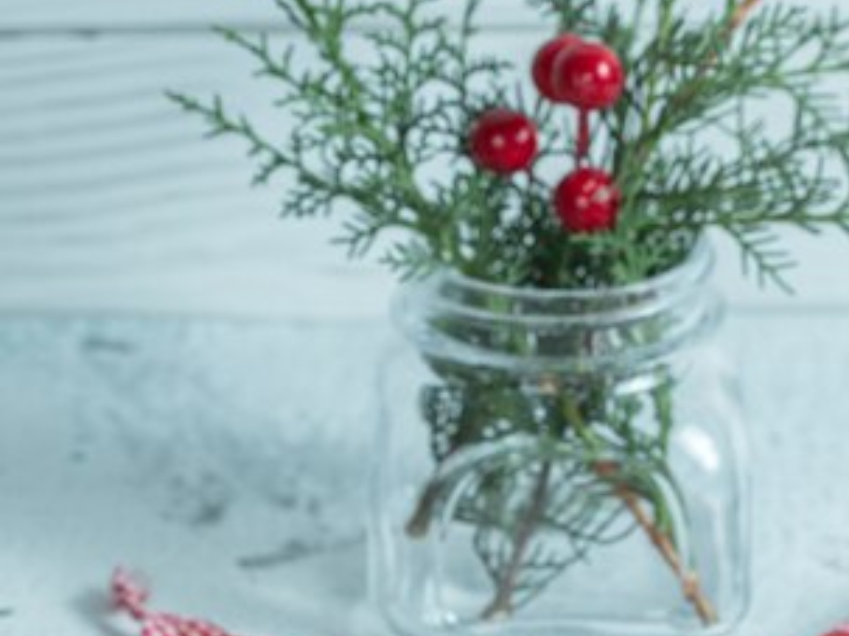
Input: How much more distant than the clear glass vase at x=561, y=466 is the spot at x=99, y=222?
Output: Looks like 17 cm.
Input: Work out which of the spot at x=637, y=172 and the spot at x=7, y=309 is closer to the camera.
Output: That would be the spot at x=637, y=172.
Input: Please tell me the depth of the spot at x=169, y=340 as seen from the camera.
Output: About 121 cm from the camera.
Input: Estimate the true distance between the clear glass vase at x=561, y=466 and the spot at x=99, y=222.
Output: roughly 23 cm
